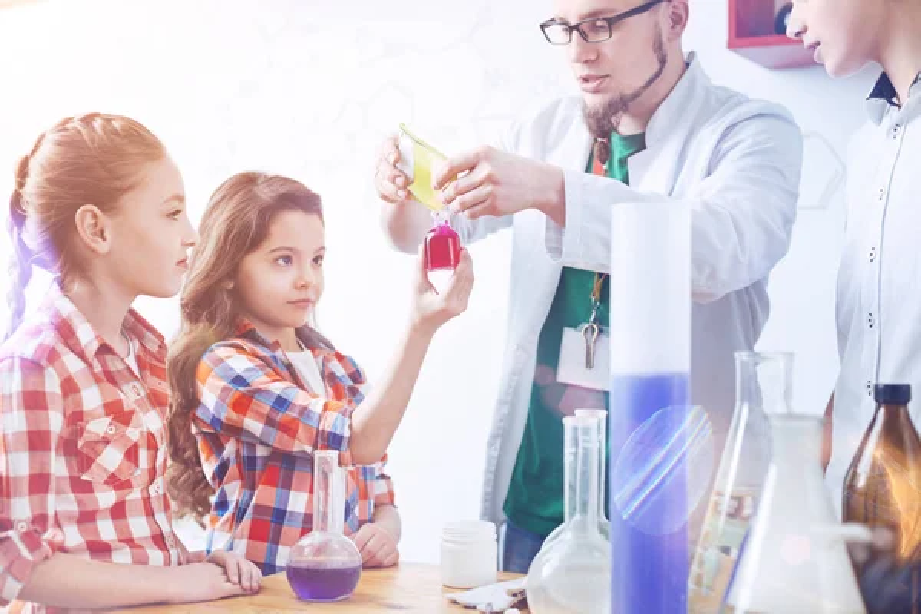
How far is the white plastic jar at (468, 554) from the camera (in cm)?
104.6
